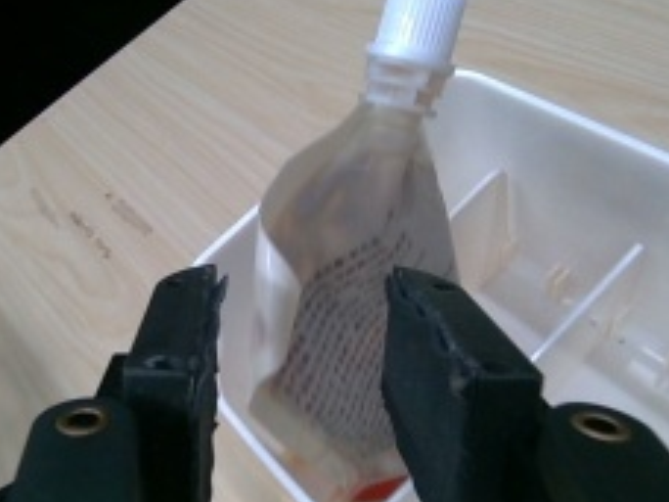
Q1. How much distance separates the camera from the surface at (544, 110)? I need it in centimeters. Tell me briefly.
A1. The depth of the surface at (544, 110) is 22 centimeters.

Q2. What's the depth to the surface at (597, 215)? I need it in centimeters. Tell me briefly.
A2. From the lens, the surface at (597, 215) is about 23 centimeters away.

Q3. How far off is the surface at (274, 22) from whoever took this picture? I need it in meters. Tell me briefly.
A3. Seen from the camera, the surface at (274, 22) lies at a depth of 0.43 meters.

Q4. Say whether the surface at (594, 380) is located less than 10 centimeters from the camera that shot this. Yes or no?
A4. No.

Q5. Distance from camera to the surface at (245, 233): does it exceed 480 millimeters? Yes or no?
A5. No.

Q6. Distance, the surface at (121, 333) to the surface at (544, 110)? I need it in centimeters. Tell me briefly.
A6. Between the surface at (121, 333) and the surface at (544, 110), the distance is 22 centimeters.

